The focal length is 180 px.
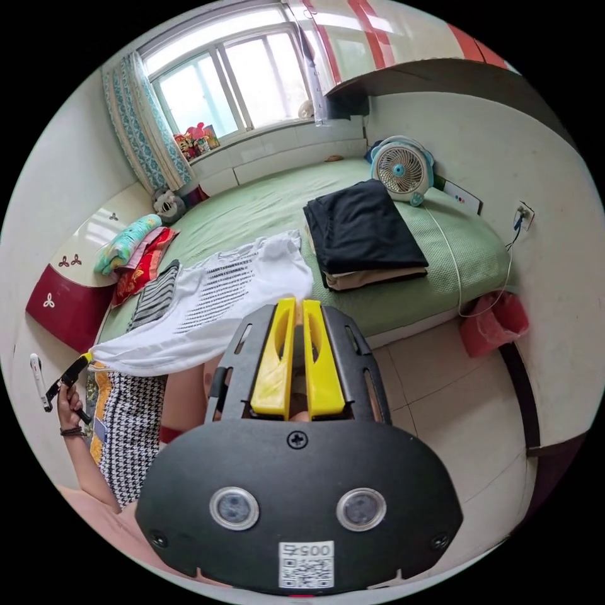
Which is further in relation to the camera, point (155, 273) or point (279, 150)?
point (279, 150)

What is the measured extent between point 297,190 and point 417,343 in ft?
3.470

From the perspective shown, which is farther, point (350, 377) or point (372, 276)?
point (372, 276)

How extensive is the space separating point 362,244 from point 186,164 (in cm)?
176.1

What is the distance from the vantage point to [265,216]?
0.770 m

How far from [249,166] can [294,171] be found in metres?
0.422

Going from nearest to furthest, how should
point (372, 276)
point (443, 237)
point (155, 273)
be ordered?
point (372, 276), point (443, 237), point (155, 273)

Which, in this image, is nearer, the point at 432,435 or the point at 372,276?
the point at 372,276

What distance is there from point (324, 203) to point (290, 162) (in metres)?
1.301

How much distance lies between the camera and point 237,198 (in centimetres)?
112.2

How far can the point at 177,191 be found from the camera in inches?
48.55

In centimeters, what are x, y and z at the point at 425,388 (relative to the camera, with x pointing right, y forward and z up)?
(53.6, 61.6, -36.6)

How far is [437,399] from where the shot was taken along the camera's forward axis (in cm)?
57.3

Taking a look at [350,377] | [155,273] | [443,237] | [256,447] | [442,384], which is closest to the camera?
[256,447]

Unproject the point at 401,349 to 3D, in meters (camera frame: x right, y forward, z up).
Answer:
(0.459, 0.746, -0.209)

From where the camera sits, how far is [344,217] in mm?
433

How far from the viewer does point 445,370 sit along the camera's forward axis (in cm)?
63.0

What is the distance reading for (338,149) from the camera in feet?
4.035

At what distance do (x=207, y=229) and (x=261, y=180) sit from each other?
75.9 centimetres

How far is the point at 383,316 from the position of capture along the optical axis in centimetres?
41.5

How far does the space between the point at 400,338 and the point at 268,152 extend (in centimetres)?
174.8

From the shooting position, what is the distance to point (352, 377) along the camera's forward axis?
6.9 centimetres

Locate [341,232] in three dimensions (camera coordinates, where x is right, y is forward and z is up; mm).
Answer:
(92, 409, 178)
